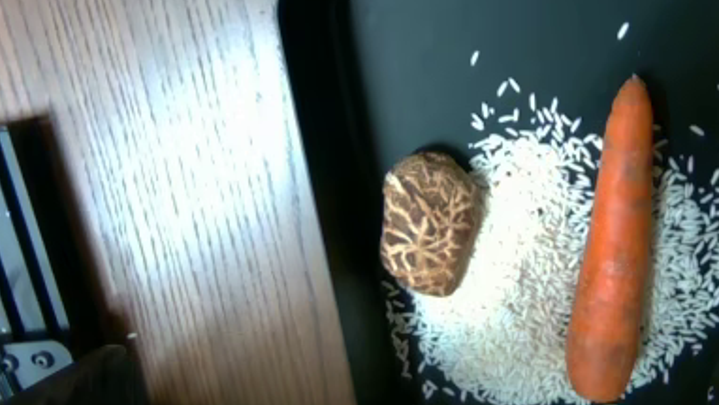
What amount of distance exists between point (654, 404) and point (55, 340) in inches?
11.47

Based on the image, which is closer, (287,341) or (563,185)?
(563,185)

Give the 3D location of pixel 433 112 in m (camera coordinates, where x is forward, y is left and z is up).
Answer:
(0.261, -0.033, 0.039)

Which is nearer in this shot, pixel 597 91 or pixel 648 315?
pixel 597 91

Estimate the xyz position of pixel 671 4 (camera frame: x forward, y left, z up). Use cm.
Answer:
(22.4, -12.3, 7.8)

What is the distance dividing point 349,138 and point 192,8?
0.09 m

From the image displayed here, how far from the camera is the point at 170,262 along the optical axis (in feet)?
1.06

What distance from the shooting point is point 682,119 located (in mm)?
236

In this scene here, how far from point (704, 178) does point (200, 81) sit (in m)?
0.23

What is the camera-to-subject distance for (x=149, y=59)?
11.49 inches

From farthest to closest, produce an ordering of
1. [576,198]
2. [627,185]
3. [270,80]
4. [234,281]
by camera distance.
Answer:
[234,281], [270,80], [576,198], [627,185]

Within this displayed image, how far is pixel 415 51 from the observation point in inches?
10.05

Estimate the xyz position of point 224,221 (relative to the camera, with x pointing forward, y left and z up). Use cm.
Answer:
(30.9, 6.4, -0.9)

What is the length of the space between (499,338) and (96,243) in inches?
8.20

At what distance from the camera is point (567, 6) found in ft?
0.77

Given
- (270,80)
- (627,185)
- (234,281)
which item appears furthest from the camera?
(234,281)

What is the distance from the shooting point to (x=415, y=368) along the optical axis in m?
0.30

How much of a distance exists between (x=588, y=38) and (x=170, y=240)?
22.1 centimetres

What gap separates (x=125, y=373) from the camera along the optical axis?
0.10 metres

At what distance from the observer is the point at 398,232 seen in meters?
0.26

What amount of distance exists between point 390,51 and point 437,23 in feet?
0.08

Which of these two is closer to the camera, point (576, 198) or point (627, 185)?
point (627, 185)

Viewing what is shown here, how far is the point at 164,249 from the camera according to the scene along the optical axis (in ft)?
1.06
